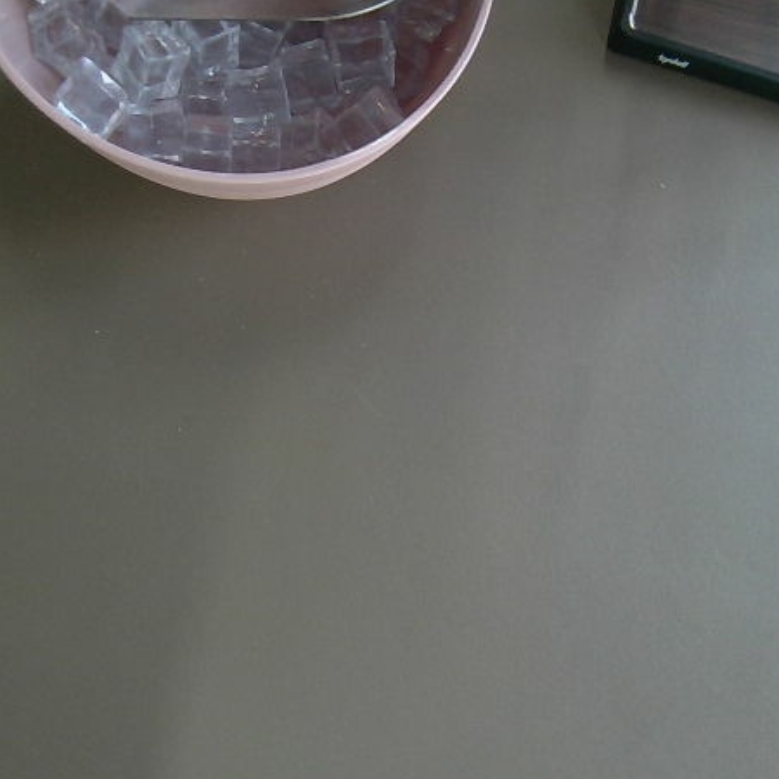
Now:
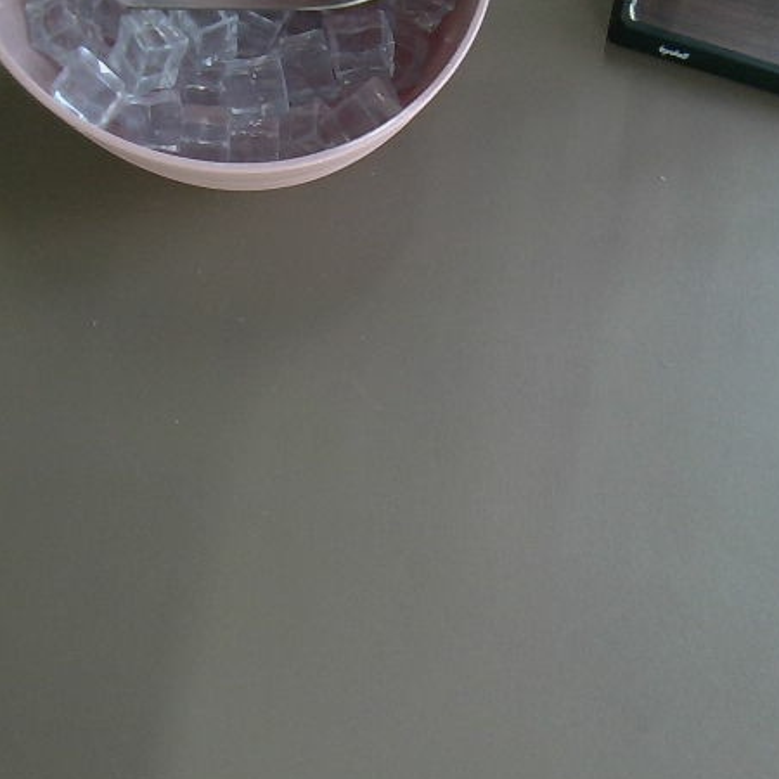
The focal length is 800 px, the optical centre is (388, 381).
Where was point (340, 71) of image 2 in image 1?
[341, 81]
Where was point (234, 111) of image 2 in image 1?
[236, 121]
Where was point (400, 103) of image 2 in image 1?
[401, 113]
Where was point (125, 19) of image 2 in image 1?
[127, 30]
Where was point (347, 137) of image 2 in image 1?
[348, 147]
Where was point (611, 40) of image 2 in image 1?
[612, 49]
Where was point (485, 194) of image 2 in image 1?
[486, 202]
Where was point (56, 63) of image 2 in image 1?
[59, 73]
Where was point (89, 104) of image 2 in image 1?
[91, 114]
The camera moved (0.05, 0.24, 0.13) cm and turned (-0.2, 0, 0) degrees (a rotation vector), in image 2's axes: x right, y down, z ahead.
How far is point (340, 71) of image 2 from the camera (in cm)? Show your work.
Same point in image 1: (341, 81)
Lens distortion: small
With the camera's turn undone = (341, 81) rotated by (0.2, 0, 0) degrees = (341, 78)
Parallax in y = 78 - 71 = 7 px, too small to triangulate
Estimated depth: about 32.2 cm
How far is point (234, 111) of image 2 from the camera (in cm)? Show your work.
Same point in image 1: (236, 121)
Lens distortion: small
With the camera's turn undone = (236, 121) rotated by (0.2, 0, 0) degrees = (236, 118)
Parallax in y = 118 - 111 = 7 px, too small to triangulate
Estimated depth: about 32.3 cm
